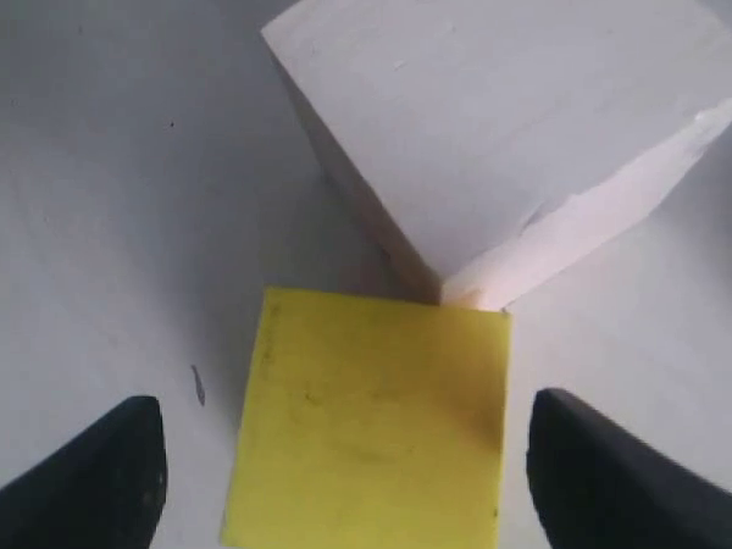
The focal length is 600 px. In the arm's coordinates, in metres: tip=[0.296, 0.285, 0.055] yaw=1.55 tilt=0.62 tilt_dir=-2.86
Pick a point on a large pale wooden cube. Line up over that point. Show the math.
Large pale wooden cube: pixel (500, 134)
Where the gripper would land: (358, 436)
Error right in the image ≈ 0.033 m
Error up in the image ≈ 0.063 m
Image right, in the arm's axes = (cos(yaw), sin(yaw)) = (cos(1.55), sin(1.55)) = (0.021, 1.000)
Image up, in the arm's axes = (-sin(yaw), cos(yaw)) = (-1.000, 0.021)
Move = error right × image right + error up × image up = 0.033 × (0.021, 1.000) + 0.063 × (-1.000, 0.021) = (-0.062, 0.034) m
Goal = tip + move = (0.296, 0.285) + (-0.062, 0.034) = (0.234, 0.319) m
Distance to move = √((-0.062)² + 0.034²) = 0.071 m
Lined up to begin with (within 0.02 m)? 0.071 ≥ 0.02, so no
